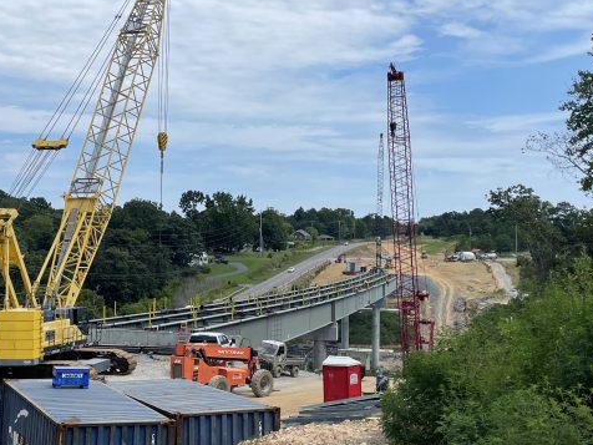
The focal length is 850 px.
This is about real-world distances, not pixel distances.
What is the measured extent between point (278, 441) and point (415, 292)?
3809 centimetres

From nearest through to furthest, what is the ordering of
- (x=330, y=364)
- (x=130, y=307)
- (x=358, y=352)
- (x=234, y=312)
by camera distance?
(x=330, y=364), (x=234, y=312), (x=358, y=352), (x=130, y=307)

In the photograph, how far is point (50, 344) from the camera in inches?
1476

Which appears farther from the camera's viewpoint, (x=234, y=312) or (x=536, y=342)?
(x=234, y=312)

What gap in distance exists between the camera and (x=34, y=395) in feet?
55.1

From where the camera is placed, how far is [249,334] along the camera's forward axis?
52819 mm

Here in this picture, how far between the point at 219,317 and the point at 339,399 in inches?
987

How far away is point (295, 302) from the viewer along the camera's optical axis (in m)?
57.5

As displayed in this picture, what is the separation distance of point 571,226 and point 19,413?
112 feet

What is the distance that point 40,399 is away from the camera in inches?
638

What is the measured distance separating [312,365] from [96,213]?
17957 mm

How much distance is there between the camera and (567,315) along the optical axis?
11537 mm

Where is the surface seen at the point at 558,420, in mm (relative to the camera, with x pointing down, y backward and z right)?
(2071, -9075, 2720)

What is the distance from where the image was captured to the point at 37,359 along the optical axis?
113 feet

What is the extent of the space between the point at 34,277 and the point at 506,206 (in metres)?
48.2

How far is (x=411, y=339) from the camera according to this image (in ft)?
189

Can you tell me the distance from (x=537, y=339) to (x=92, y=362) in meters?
28.5

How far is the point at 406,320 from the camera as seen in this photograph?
59.8 meters

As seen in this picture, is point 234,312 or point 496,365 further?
point 234,312

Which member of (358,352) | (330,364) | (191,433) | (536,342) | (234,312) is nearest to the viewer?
(536,342)

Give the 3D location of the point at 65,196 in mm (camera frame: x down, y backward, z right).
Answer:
(-1431, -45818, -12740)

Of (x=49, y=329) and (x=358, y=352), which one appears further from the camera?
(x=358, y=352)

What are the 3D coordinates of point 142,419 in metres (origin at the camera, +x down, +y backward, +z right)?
(3.47, -14.76, -2.72)
